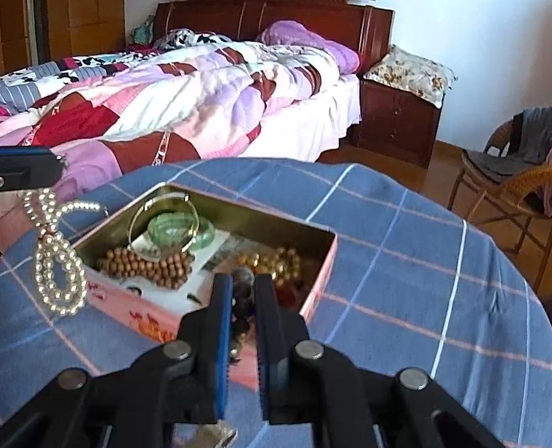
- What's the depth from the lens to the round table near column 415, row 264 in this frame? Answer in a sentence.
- Seen from the camera, the round table near column 415, row 264 lies at a depth of 335 millimeters.
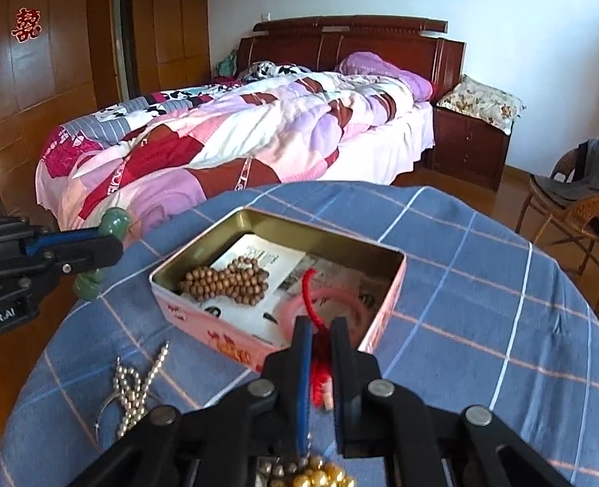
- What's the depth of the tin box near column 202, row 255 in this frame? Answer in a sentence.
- Seen from the camera, the tin box near column 202, row 255 lies at a depth of 326 millimeters.
